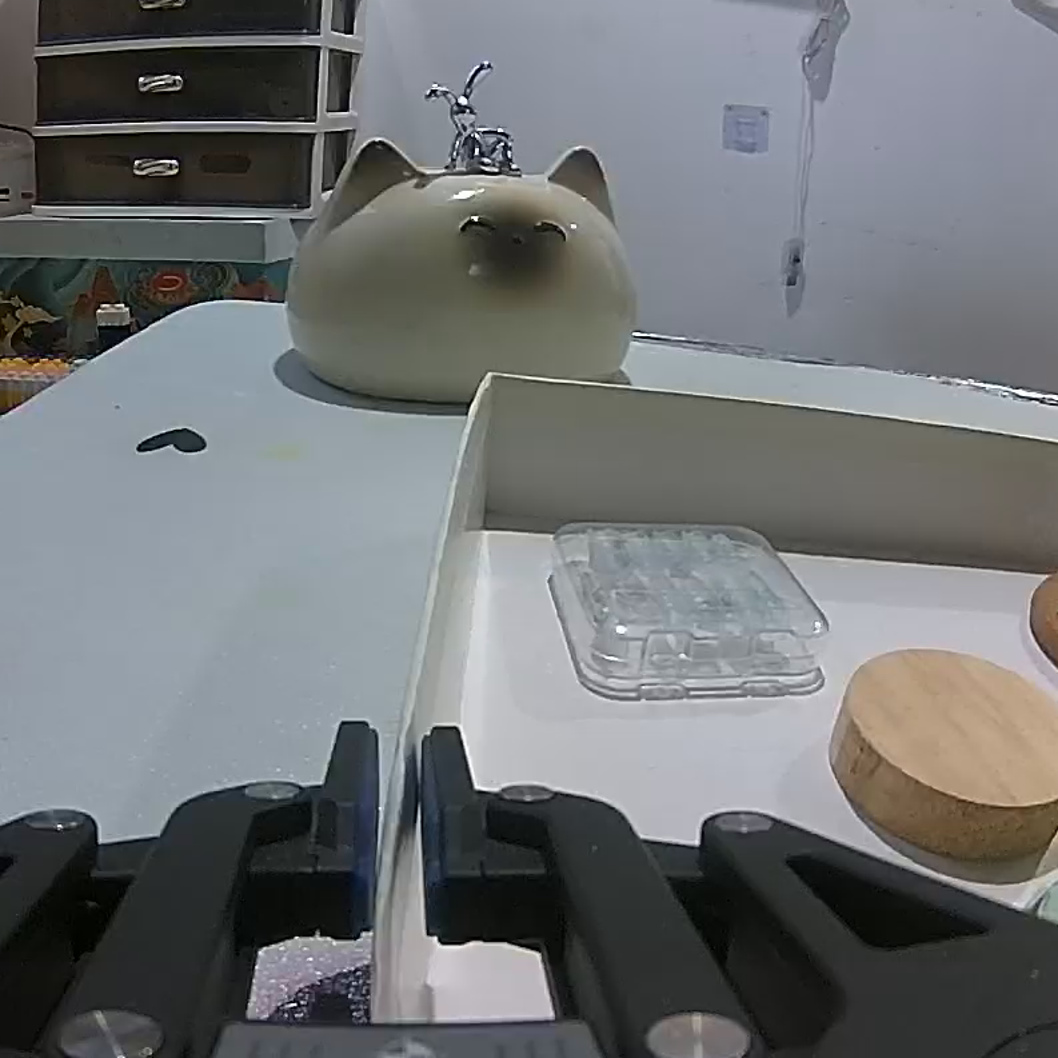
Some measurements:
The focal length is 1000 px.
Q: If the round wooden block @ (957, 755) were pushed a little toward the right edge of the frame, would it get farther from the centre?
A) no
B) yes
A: B
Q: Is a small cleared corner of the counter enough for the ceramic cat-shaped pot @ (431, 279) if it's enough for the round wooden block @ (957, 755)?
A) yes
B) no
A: B
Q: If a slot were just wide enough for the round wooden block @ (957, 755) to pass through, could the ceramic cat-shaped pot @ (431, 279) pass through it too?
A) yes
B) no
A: B
